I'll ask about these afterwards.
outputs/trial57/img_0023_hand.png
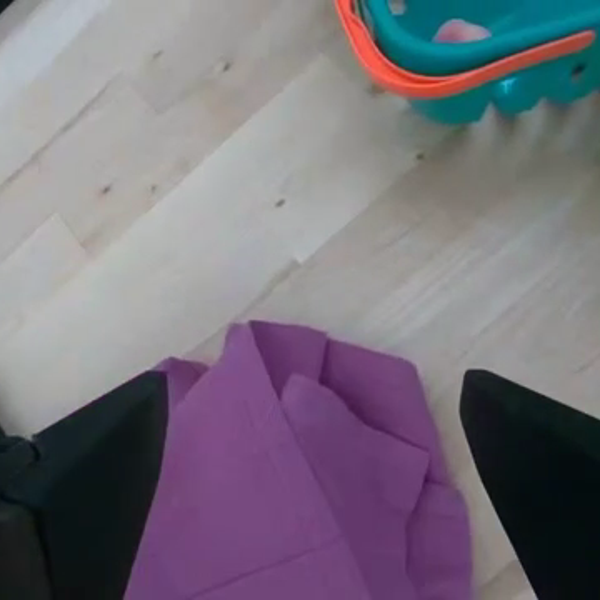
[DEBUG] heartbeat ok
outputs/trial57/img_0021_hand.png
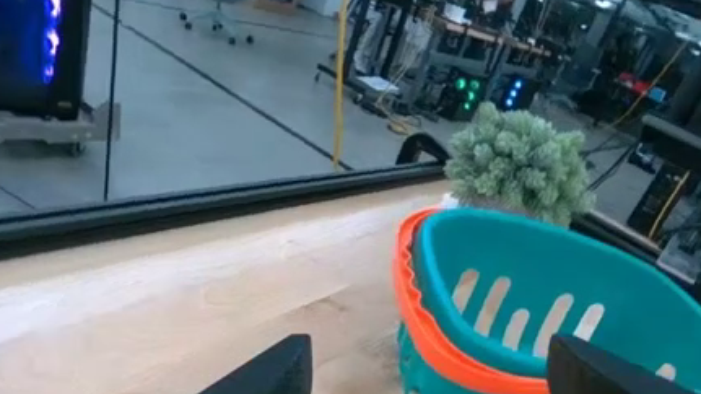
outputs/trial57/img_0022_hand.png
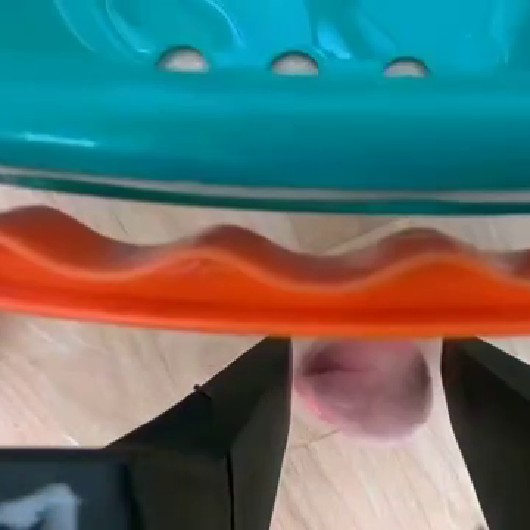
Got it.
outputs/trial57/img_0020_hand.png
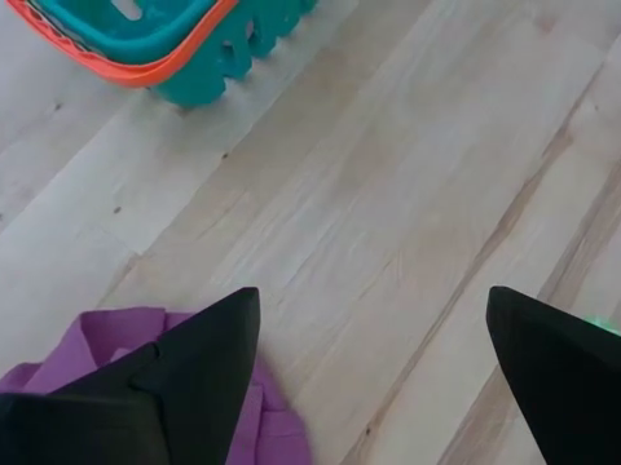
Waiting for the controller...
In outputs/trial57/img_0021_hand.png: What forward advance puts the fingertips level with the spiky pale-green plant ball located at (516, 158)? 40.0 cm.
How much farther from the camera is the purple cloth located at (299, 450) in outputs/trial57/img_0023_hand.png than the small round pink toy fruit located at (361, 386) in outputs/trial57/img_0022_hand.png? 10.6 cm.
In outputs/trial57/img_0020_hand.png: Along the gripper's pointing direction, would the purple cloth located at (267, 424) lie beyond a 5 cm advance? Yes.
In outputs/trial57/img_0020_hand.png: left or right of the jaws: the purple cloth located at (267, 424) Left.
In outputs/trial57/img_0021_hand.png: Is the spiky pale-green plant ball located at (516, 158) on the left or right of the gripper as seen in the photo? Right.
